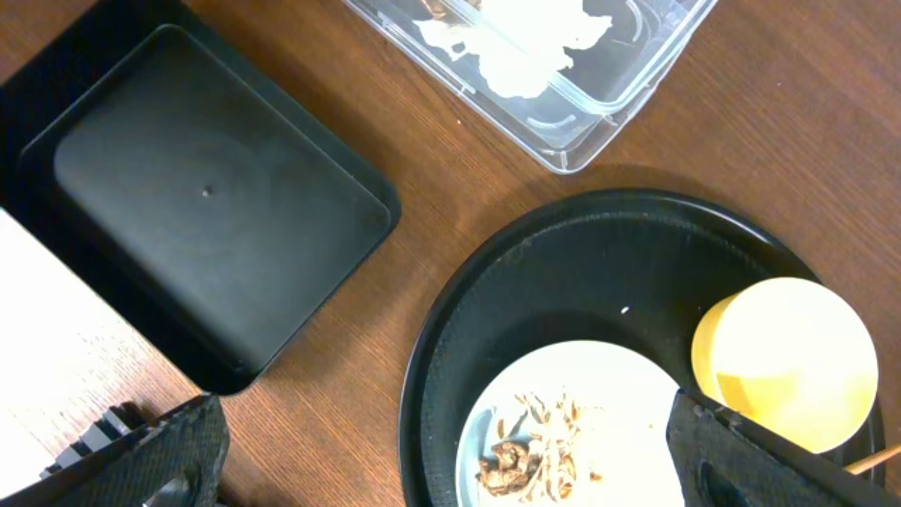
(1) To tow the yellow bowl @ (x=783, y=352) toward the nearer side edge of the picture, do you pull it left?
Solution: no
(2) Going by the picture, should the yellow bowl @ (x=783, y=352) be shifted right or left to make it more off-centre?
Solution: right
